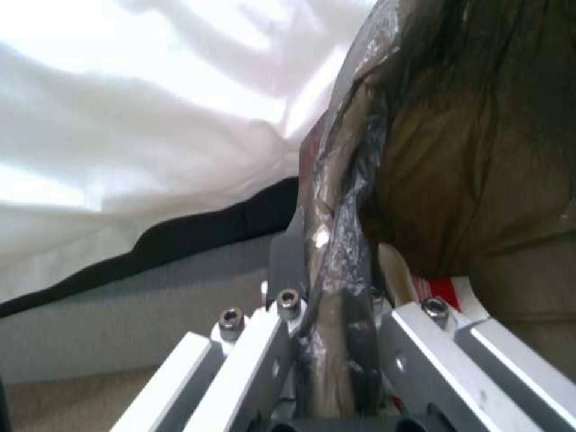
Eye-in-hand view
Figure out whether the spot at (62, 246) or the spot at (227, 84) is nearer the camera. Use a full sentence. Of the spot at (227, 84) and the spot at (62, 246), the lower depth value goes to the spot at (227, 84).
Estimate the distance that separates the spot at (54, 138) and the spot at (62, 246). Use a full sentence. The distance from the spot at (54, 138) to the spot at (62, 246) is 110 mm.
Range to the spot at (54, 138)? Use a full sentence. From the lens, the spot at (54, 138) is about 208 mm away.
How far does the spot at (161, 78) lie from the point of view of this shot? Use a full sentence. Measured from the camera, the spot at (161, 78) is 210 mm away.
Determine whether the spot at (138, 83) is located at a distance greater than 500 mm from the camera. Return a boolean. false
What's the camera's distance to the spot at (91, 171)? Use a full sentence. Seen from the camera, the spot at (91, 171) lies at a depth of 230 mm.
